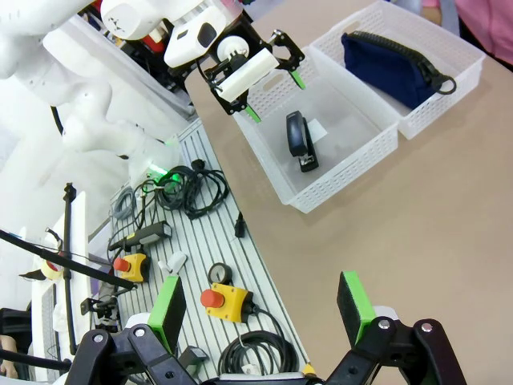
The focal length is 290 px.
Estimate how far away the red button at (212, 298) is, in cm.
58.0
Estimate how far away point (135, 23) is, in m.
0.311
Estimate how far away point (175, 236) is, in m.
0.826
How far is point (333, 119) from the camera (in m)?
0.528
